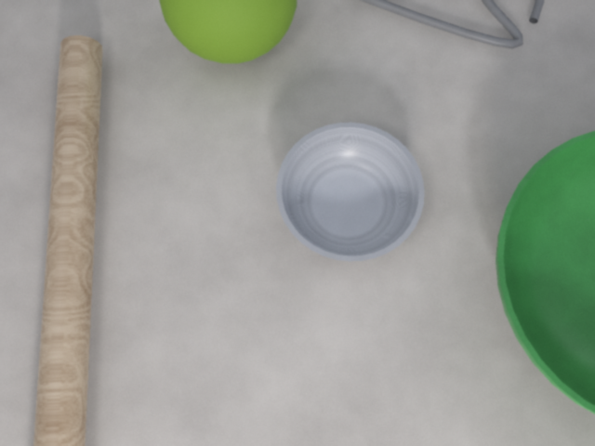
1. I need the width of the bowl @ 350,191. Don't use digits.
eight centimetres
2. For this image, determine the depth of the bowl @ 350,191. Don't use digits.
thirty-eight centimetres
